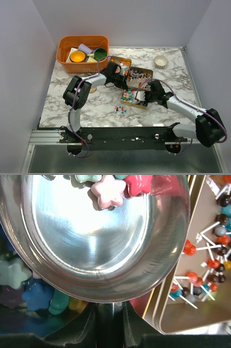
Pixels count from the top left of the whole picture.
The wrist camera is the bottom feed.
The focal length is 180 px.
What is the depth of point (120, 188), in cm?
13.1
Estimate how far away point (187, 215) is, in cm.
13.0
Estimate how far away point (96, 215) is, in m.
0.134
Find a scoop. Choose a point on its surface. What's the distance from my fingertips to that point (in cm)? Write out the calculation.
Where the fingertips would meet: at (111, 303), depth: about 14.9 cm
Scoop: at (90, 246), depth: about 13.4 cm
Forward = object depth - fingertip depth = 13.4 - 14.9 = -1.5 cm
Right of the fingertips: about -1.5 cm
Down from the fingertips: about -4.4 cm
Distance = sqrt(forward^2 + right^2 + down^2) = sqrt((-1.5)^2 + (-1.5)^2 + (-4.4)^2) = 4.9 cm
